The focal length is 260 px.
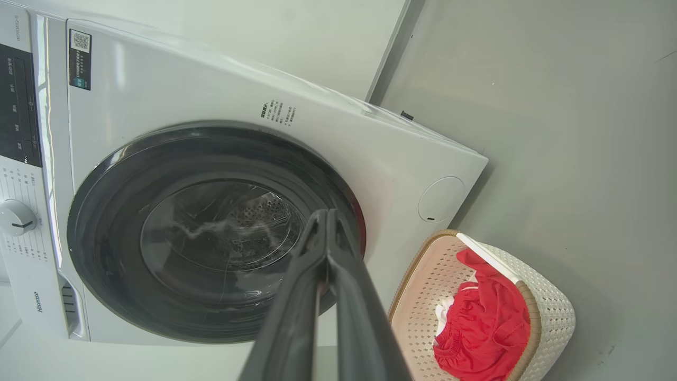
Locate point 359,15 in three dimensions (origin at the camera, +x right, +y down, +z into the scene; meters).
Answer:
(0.072, -0.664, 0.877)

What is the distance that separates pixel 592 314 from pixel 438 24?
891 millimetres

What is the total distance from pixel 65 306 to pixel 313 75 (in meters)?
0.937

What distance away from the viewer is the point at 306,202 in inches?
18.40

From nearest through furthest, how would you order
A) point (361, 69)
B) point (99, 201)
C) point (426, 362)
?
point (99, 201)
point (426, 362)
point (361, 69)

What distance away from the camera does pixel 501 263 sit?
0.329 meters

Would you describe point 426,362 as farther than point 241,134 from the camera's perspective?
Yes

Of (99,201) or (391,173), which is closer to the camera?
(99,201)

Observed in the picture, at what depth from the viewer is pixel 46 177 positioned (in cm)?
37.6

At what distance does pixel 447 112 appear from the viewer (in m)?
0.719

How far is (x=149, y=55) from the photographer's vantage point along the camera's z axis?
0.316 m

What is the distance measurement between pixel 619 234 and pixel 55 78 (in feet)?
2.511

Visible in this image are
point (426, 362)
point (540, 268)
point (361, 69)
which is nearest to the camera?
point (540, 268)

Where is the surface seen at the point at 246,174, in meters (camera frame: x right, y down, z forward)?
(-0.145, -0.058, 0.412)

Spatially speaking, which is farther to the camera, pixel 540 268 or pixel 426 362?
pixel 426 362

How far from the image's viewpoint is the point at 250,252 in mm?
553

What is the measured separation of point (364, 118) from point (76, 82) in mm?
384

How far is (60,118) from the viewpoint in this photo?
1.076 feet

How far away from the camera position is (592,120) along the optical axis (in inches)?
15.75

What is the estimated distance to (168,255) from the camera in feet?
1.571

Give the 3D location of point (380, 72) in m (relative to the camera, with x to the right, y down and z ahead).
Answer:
(0.159, -0.530, 0.994)

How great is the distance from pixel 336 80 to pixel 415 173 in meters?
0.657

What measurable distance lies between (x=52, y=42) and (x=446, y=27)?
3.022ft
